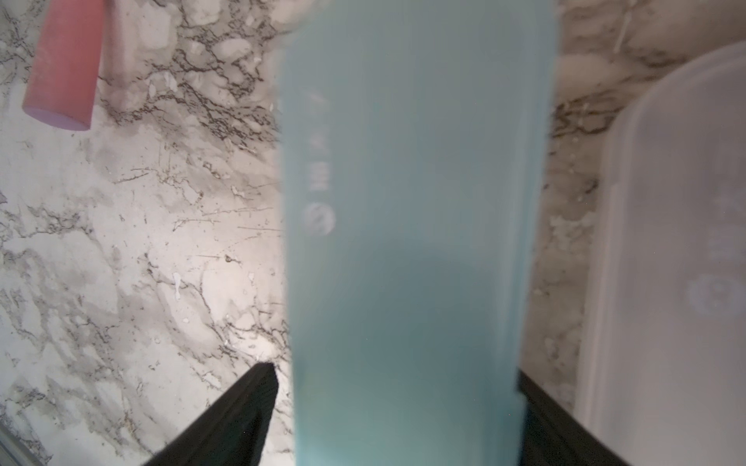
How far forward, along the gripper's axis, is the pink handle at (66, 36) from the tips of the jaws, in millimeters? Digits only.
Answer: 116
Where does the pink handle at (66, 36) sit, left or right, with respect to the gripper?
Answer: left
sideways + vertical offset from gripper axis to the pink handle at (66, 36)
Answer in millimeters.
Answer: left by 179 / up by 114
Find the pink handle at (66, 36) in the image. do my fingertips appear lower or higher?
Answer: lower
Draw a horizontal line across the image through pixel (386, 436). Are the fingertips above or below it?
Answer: above
